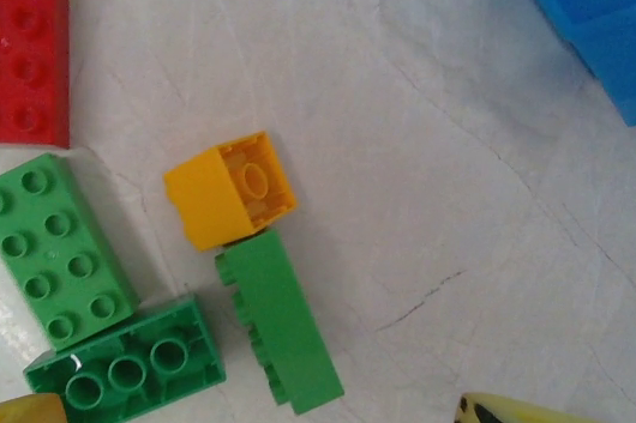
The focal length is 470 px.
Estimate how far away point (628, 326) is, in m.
0.207
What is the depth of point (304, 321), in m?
0.160
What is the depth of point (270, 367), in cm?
17.3
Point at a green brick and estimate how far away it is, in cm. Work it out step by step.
Pixel: (51, 243)
Opposite edges: (11, 170), (97, 331)
Size in pixels = √((97 − 11)² + (331 − 170)²) = 183 px
True size ≈ 6.2 cm
Distance from the camera = focal length × true size ÷ size in pixels = 470 × 6.2 ÷ 183 = 15.9 cm
